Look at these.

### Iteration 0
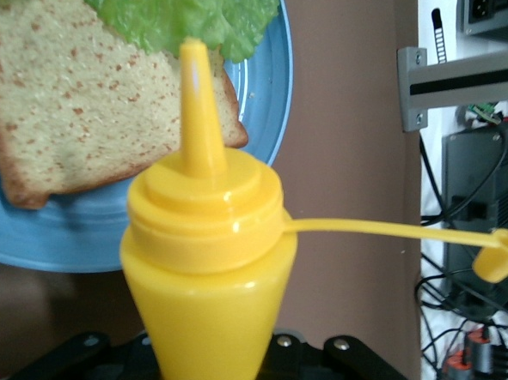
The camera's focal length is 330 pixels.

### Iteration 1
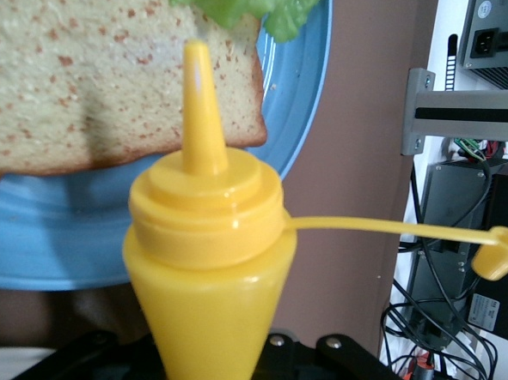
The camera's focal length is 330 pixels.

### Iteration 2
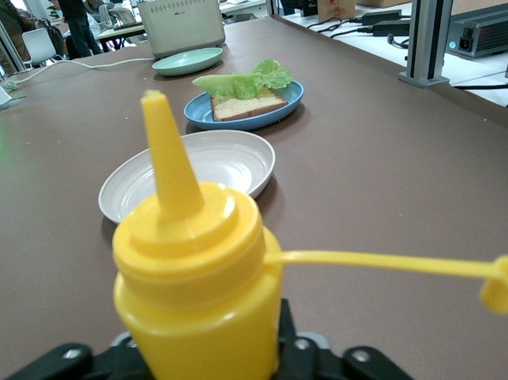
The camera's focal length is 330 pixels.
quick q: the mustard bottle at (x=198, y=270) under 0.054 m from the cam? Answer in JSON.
{"estimate": false}
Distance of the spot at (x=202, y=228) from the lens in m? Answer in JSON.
{"estimate_m": 0.077}
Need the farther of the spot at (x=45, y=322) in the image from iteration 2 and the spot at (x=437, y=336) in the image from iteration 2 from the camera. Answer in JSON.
{"estimate": "spot at (x=45, y=322) in the image from iteration 2"}
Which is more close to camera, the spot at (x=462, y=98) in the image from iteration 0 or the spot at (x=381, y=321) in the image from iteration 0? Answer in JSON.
{"estimate": "spot at (x=462, y=98) in the image from iteration 0"}
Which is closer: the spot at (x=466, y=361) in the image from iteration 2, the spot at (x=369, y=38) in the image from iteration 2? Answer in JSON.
{"estimate": "spot at (x=466, y=361) in the image from iteration 2"}
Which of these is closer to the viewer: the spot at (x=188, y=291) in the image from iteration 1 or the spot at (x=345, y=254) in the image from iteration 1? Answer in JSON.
{"estimate": "spot at (x=188, y=291) in the image from iteration 1"}
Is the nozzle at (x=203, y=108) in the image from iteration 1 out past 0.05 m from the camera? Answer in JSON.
{"estimate": true}
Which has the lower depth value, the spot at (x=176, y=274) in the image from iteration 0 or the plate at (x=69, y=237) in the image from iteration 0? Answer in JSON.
{"estimate": "spot at (x=176, y=274) in the image from iteration 0"}
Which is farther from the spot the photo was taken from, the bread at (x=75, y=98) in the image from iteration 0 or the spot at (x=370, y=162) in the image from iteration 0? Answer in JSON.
{"estimate": "spot at (x=370, y=162) in the image from iteration 0"}
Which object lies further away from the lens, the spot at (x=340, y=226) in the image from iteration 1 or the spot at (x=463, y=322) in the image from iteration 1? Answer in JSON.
{"estimate": "spot at (x=463, y=322) in the image from iteration 1"}
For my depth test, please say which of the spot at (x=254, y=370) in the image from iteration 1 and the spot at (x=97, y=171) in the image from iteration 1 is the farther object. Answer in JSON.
{"estimate": "spot at (x=97, y=171) in the image from iteration 1"}
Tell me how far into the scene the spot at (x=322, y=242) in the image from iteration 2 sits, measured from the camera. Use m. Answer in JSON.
{"estimate_m": 0.280}
